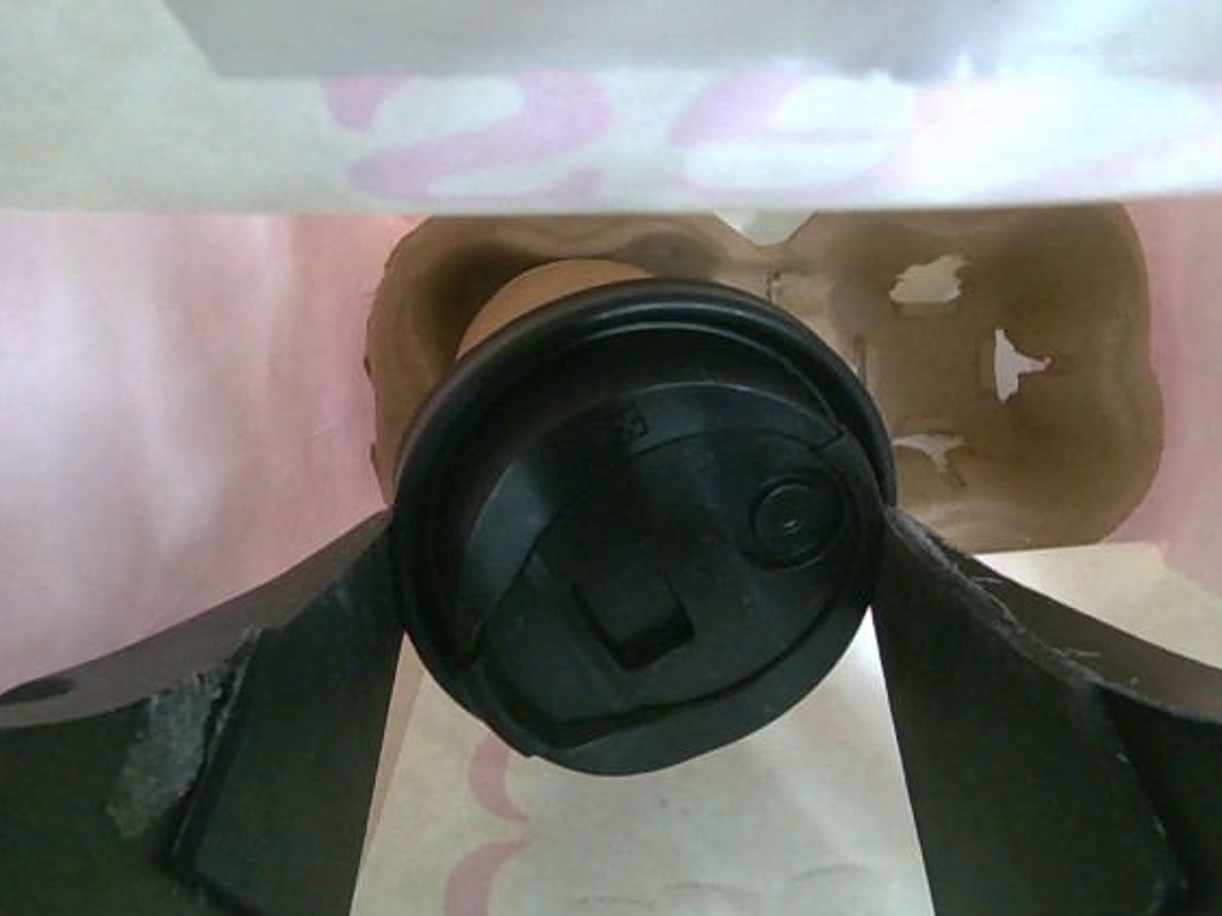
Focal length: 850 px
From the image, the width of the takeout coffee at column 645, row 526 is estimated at 83 mm.
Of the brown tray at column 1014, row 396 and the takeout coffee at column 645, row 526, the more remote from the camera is the brown tray.
